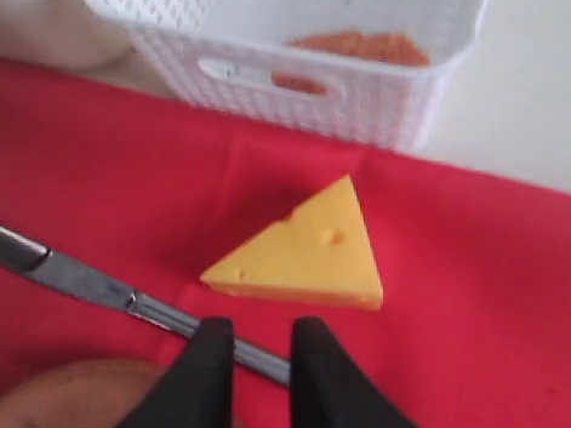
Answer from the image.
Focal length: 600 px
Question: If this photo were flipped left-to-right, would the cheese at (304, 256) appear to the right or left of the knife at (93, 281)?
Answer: Left.

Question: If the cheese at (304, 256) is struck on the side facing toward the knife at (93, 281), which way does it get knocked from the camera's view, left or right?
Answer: Right.

